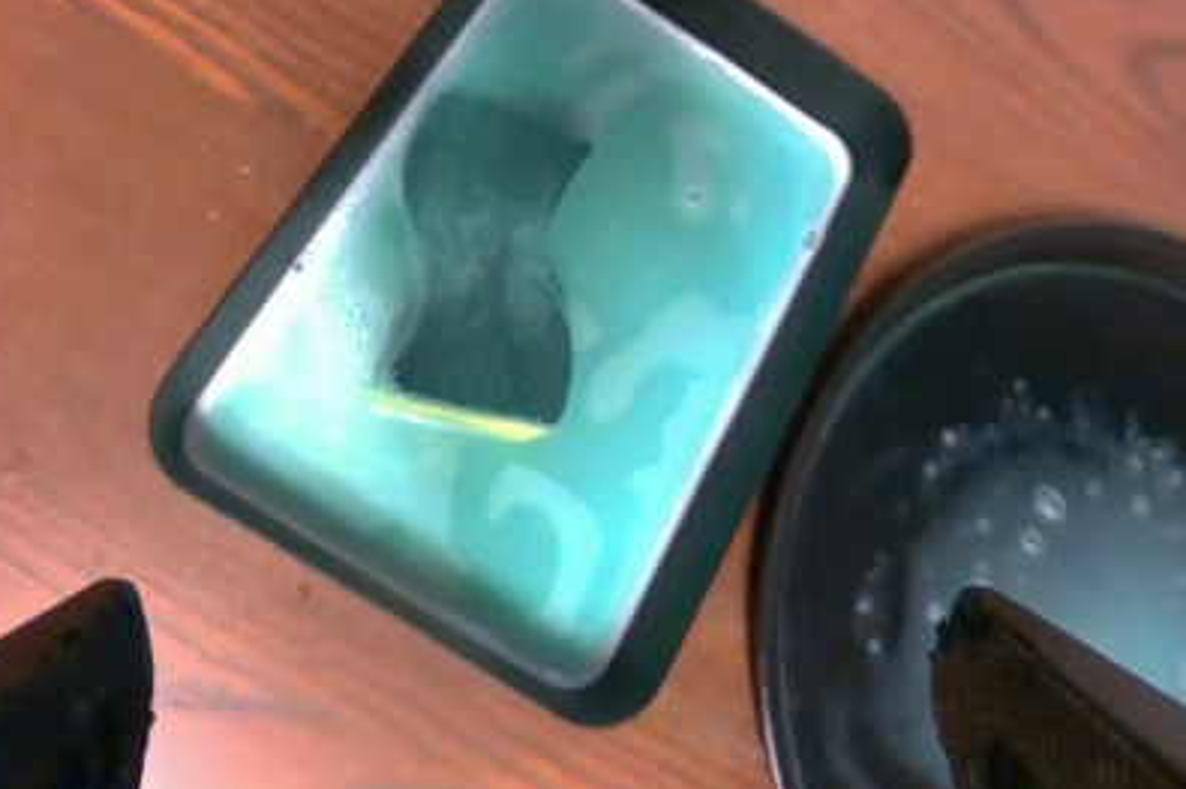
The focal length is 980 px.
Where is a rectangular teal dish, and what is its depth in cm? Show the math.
Pixel: (719, 145)
Edges: (332, 153), (786, 428)
Size in the image = √((786 − 332)² + (428 − 153)²) = 531 px
True size ≈ 20.1 cm
Distance = focal length × true size / size in the image = 980 × 20.1 / 531 = 37.1 cm
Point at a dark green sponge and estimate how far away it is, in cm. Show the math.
Pixel: (484, 259)
Edges: (464, 431), (508, 107)
Size in the image = √((508 − 464)² + (431 − 107)²) = 327 px
True size ≈ 11.6 cm
Distance = focal length × true size / size in the image = 980 × 11.6 / 327 = 34.8 cm
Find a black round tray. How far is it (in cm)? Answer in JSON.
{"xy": [839, 655], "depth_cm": 36.8}
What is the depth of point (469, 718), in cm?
33.3
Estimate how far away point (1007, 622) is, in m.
0.08
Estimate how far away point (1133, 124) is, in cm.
47.1
